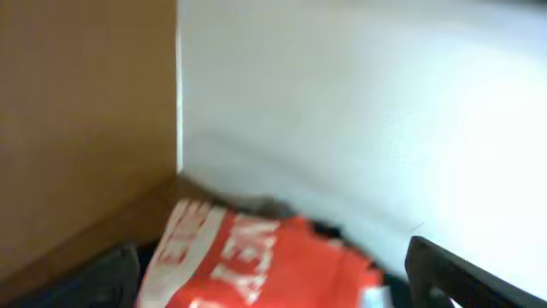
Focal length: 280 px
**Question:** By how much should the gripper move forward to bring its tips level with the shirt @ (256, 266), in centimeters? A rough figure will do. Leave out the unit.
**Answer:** 13

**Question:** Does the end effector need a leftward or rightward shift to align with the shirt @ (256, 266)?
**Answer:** left

